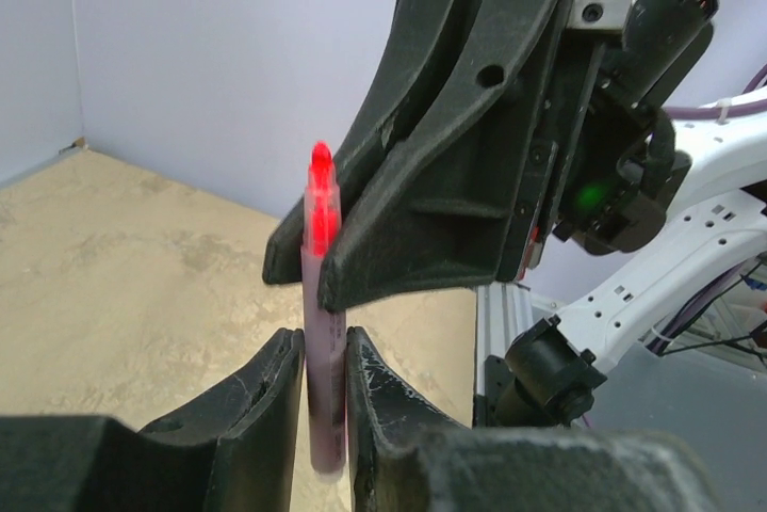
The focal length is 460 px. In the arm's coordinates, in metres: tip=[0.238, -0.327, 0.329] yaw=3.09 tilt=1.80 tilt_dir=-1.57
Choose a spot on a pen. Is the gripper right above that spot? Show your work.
Pen: at (323, 324)
Going straight down, the gripper lands at: (324, 335)
Error right in the image ≈ -0.005 m
Error up in the image ≈ -0.021 m (measured parallel to the ground, though from here the point appears above the landing spot)
Image right, in the arm's axes = (cos(yaw), sin(yaw)) = (cos(3.09), sin(3.09)) = (-0.999, 0.052)
Image up, in the arm's axes = (-sin(yaw), cos(yaw)) = (-0.052, -0.999)
Move = error right × image right + error up × image up = -0.005 × (-0.999, 0.052) + (-0.021) × (-0.052, -0.999) = (0.006, 0.021) m
New position = tip + move = (0.238, -0.327) + (0.006, 0.021) = (0.244, -0.306) m
Length of the move = √(0.006² + 0.021²) = 0.022 m
Lined up (within 0.02 m)? 0.022 ≥ 0.02, so no
